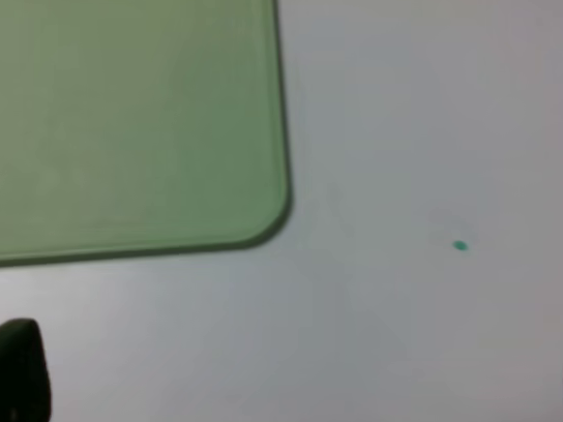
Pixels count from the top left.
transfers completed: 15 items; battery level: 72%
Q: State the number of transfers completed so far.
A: 15 items have been transferred so far.
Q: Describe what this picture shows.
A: A green, flat object with a rounded corner and a raised rim, possibly a tray, lies on a pale surface with a small green speck to its right and a dark object at the lower left edge.
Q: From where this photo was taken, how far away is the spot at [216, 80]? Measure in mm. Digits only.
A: 384
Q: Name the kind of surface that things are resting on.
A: They are resting on a smooth, pale, whitish-grey surface.
